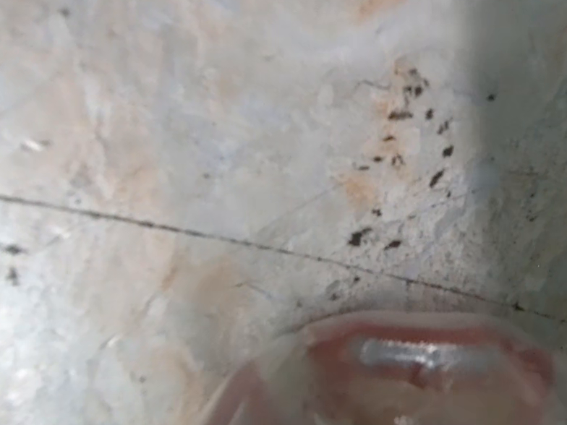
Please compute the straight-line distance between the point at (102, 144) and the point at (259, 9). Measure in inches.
1.2 inches.
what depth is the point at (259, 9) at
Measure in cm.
8.1 centimeters.
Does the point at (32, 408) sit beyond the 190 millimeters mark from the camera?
Nope.
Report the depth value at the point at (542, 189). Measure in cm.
9.1 centimeters.
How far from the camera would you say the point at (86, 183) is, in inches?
3.4 inches.
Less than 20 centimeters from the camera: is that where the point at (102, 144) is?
Yep.
